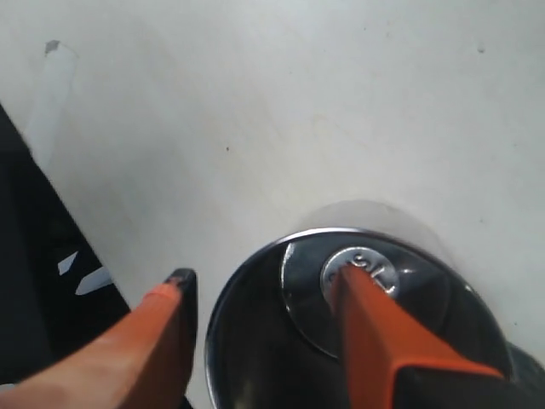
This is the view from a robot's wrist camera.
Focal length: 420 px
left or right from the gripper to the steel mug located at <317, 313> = Right.
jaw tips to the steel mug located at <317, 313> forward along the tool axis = 60 millimetres.
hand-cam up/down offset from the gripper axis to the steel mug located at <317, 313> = 51 millimetres down.
